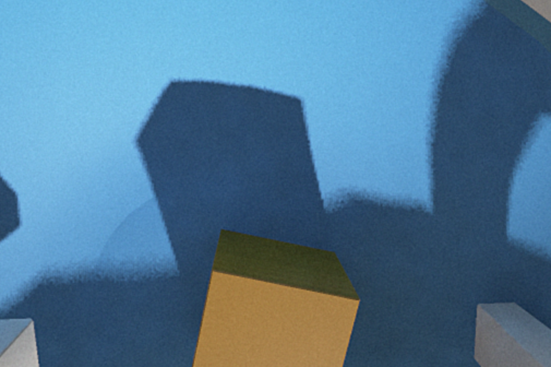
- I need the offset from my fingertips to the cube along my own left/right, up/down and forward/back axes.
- right: 0.004 m, up: 0.011 m, back: 0.008 m
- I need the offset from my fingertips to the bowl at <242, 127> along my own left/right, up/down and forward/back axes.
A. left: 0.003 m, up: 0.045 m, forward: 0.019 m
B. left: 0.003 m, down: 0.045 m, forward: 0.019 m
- A
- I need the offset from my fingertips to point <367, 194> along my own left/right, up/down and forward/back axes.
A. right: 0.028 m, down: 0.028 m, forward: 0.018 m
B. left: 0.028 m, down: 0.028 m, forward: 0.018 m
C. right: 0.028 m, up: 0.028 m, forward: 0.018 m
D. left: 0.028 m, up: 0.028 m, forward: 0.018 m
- C
